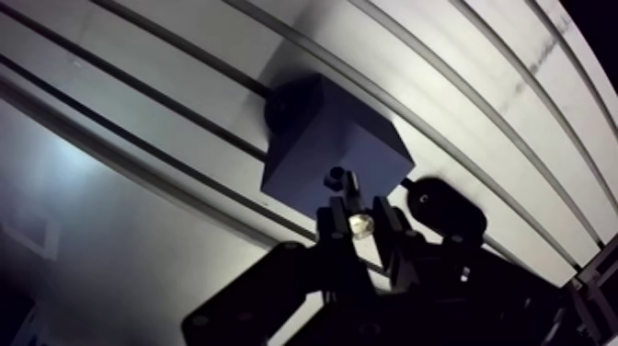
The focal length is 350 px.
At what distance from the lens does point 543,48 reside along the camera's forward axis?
23.7 cm

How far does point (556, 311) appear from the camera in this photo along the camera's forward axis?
86 millimetres

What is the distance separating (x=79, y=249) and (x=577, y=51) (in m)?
0.566

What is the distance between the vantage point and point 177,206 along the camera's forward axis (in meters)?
0.315

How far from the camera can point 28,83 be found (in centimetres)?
26.0

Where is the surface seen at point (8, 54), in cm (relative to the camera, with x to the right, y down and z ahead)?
(-27.9, -11.8, 24.3)

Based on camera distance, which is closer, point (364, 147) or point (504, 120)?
point (364, 147)

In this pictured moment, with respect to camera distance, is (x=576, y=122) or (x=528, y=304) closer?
(x=528, y=304)

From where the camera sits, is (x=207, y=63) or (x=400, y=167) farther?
(x=207, y=63)

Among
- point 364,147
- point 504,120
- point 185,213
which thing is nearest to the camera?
point 364,147

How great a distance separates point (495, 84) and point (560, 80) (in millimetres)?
77

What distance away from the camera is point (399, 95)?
0.878ft

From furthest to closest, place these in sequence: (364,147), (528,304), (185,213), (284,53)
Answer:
1. (185,213)
2. (284,53)
3. (364,147)
4. (528,304)

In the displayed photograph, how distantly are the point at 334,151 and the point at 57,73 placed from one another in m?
0.256

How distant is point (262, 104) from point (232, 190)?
0.093 meters

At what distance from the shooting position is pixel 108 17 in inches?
9.22

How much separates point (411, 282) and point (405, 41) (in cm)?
20.2

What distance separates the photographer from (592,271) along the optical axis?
5.843 feet

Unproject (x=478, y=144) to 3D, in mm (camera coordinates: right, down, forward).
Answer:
(165, -29, 287)

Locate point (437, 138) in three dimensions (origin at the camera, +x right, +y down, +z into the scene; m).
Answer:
(0.126, -0.034, 0.295)

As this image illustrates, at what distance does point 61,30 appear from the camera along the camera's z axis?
9.29 inches

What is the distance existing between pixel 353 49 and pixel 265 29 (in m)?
0.067

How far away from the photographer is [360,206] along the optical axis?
6.85 inches
